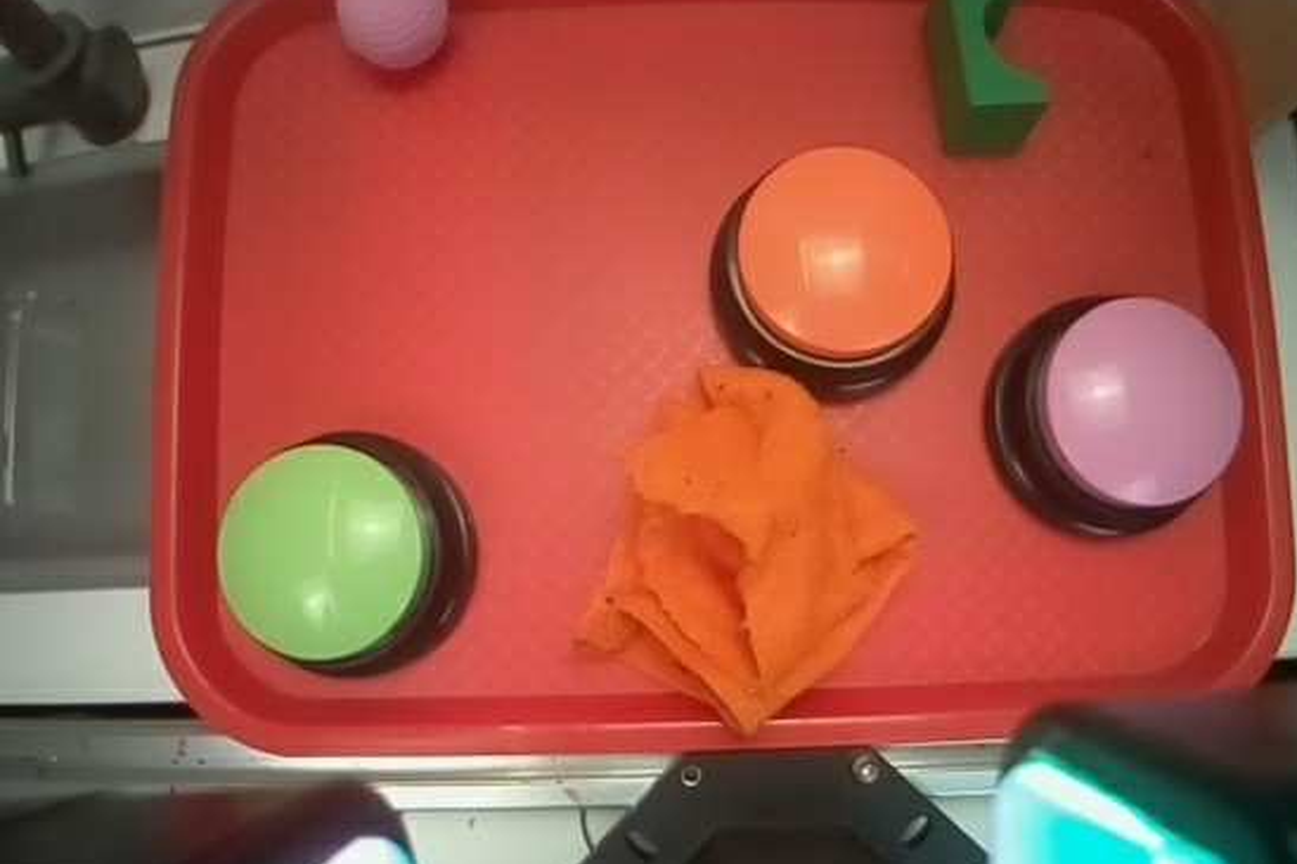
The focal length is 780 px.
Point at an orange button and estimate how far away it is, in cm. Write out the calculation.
Position in the image: (843, 254)
Opposite edges: (730, 253), (952, 253)
Apparent size = 952 − 730 = 222 px
Real size ≈ 7.2 cm
Distance from the camera = focal length × real size / apparent size = 780 × 7.2 / 222 = 25.3 cm
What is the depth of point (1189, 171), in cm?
29.3
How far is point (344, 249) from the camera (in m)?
0.28
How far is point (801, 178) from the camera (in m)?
0.25
